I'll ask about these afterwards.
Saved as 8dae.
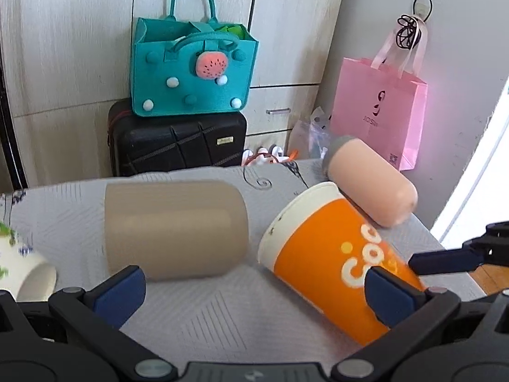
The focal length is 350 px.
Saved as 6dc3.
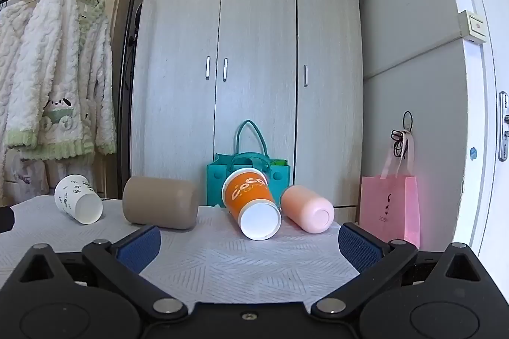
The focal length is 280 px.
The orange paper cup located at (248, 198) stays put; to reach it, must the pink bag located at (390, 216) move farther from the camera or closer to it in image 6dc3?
closer
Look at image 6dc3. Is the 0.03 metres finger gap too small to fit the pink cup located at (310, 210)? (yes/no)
Yes.
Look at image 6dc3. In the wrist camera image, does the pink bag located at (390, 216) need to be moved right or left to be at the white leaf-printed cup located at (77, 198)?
left
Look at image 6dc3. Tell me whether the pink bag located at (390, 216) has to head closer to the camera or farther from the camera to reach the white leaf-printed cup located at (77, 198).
closer
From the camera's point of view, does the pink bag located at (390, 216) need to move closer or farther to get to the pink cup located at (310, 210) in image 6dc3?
closer
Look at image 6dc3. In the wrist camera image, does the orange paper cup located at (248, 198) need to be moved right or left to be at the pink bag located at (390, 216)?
right
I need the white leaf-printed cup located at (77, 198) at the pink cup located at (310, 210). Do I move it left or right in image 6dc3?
right
